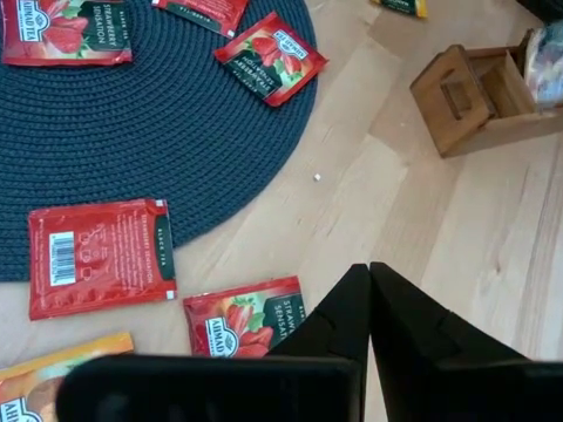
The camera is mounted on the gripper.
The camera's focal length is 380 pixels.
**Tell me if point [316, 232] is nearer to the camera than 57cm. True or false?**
True.

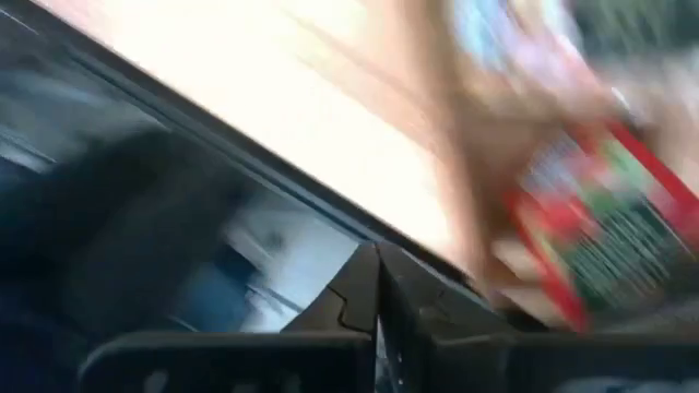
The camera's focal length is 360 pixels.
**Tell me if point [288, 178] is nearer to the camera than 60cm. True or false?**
True.

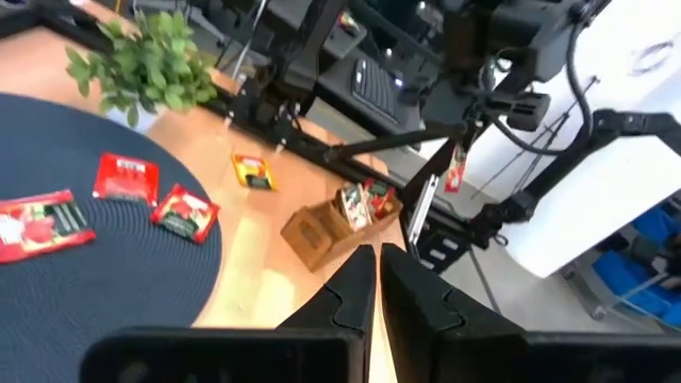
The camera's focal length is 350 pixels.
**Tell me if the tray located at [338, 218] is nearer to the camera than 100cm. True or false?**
True.

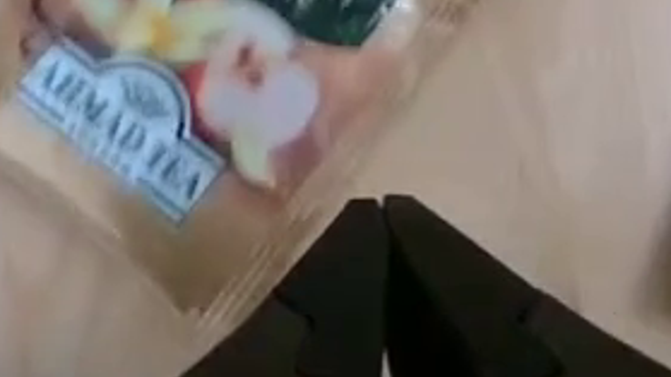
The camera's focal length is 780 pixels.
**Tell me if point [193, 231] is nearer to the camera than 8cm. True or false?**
False.

